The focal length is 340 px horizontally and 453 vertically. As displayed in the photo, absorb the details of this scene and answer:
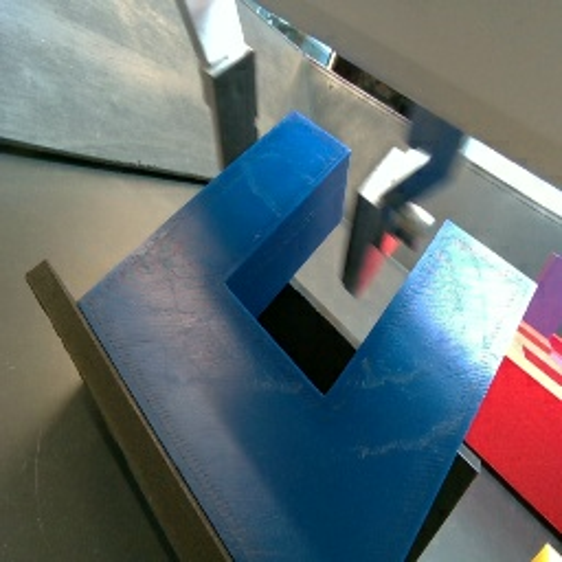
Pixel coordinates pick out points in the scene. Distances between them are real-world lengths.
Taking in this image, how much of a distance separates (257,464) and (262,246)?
0.182 feet

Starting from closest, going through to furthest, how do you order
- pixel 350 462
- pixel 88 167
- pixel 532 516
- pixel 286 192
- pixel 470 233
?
pixel 350 462 → pixel 286 192 → pixel 532 516 → pixel 88 167 → pixel 470 233

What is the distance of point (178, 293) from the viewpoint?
0.111m

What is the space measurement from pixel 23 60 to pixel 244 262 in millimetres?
211

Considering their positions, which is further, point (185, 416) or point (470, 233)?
point (470, 233)

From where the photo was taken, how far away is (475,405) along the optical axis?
9.3 cm

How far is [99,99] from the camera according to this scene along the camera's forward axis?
260 millimetres

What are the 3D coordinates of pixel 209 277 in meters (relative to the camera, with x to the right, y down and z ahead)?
(-0.022, -0.001, 0.113)

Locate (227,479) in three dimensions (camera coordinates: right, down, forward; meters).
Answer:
(-0.012, 0.037, 0.085)

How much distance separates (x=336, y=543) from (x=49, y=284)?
9.1 centimetres

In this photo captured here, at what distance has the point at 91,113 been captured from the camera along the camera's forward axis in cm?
25.2

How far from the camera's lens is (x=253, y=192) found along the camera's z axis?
13.1 cm

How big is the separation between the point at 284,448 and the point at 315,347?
52 mm

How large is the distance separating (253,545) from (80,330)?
5.9 centimetres

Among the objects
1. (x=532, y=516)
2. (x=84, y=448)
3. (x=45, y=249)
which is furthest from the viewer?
(x=532, y=516)

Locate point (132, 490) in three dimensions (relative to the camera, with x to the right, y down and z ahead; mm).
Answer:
(-44, 49, 105)

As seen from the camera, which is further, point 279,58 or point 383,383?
point 279,58

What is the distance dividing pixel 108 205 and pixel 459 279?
0.208m

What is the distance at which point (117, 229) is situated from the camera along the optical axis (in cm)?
21.0

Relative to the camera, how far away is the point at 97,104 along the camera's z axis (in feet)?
0.846

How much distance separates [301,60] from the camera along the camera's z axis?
1.876ft

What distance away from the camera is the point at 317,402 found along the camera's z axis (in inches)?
3.68

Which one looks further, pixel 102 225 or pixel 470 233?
pixel 470 233
